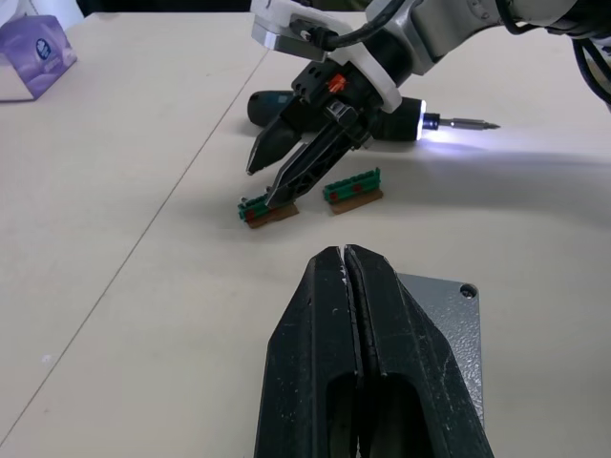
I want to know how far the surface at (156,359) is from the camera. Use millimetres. 212 mm.
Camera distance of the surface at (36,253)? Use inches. 11.1 in.
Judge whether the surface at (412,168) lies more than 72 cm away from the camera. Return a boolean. False
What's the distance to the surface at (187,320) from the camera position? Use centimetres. 22.7 cm.
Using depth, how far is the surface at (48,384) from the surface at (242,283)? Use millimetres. 124 mm.
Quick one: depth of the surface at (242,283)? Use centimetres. 24.1 cm.
